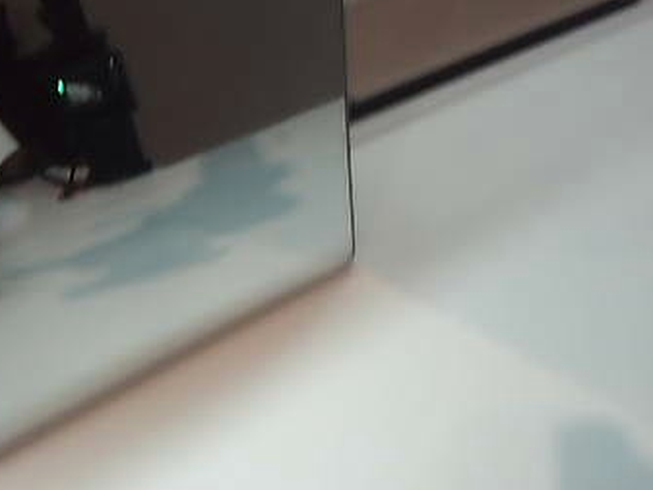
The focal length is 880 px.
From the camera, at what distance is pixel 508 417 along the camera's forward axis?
0.316 m

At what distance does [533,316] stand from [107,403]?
0.564 ft

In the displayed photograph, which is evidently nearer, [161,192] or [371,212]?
[161,192]

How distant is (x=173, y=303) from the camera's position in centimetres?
31.0

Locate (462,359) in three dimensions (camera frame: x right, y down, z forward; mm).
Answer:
(51, 43, 336)

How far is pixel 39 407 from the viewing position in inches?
11.04

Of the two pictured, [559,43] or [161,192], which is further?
[559,43]

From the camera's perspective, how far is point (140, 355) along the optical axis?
0.305 meters

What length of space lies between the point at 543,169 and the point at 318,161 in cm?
14.7

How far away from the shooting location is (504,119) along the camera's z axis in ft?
1.558

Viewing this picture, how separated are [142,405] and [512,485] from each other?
0.127 metres

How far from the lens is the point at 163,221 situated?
29.8 cm

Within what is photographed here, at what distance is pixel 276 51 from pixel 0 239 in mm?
117

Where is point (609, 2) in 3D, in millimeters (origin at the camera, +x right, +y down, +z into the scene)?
(178, -152, 600)

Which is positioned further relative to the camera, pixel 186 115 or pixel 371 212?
pixel 371 212

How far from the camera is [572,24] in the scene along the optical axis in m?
0.569

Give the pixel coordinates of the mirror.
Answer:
(140,245)

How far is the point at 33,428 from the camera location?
280mm
